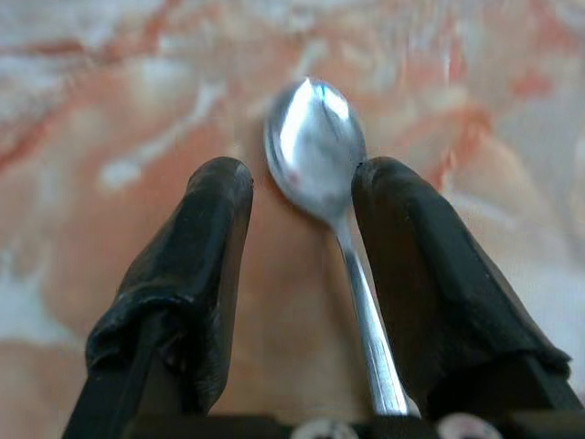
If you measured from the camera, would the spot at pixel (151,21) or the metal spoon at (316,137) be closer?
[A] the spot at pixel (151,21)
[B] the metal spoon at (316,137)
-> [B]
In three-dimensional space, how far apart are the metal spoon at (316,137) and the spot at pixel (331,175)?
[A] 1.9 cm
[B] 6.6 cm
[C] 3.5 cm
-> [A]
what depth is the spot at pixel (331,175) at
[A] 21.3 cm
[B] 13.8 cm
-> [B]
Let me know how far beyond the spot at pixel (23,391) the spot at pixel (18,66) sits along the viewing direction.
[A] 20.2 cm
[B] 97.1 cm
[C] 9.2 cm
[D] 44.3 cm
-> [C]
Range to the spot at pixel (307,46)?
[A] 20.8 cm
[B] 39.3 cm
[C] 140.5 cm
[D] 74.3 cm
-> [A]
